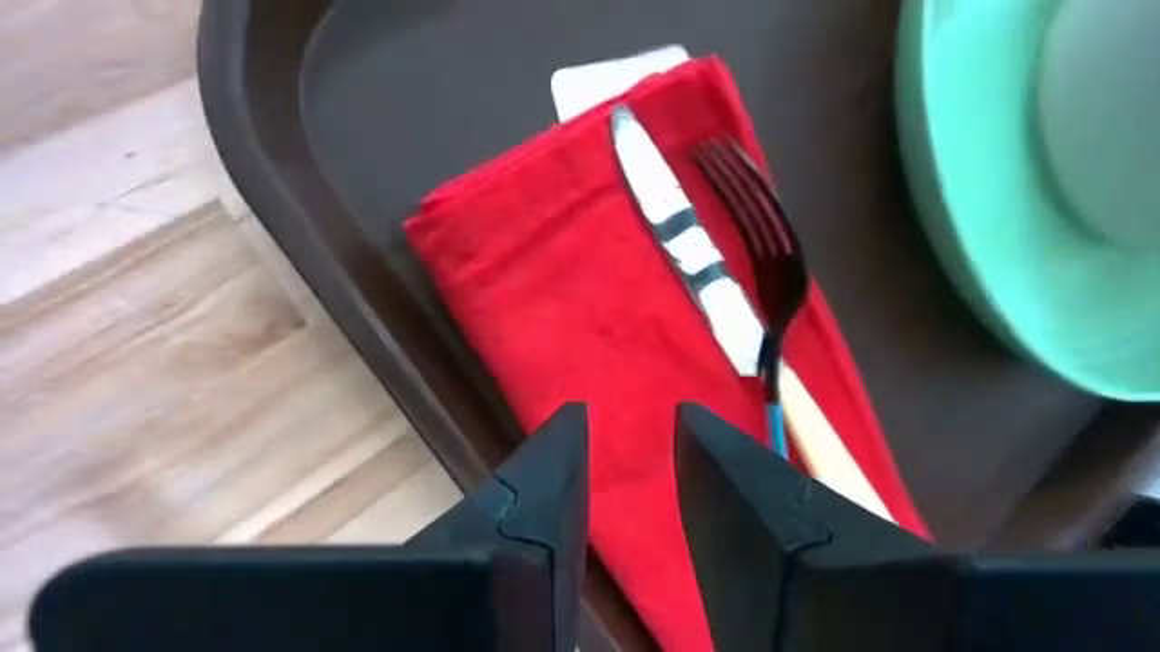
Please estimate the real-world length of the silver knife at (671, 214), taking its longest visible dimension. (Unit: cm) Probably 10.1 centimeters.
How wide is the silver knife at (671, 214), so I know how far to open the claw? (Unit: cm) The silver knife at (671, 214): about 1.6 centimeters.
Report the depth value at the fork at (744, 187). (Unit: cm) Somewhere near 20.5 centimeters.
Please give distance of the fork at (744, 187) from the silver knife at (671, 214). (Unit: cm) 2.9 centimeters or so.
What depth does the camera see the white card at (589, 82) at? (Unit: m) It's roughly 0.205 meters from the lens.
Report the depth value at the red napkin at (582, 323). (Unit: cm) The depth is 19.4 centimeters.
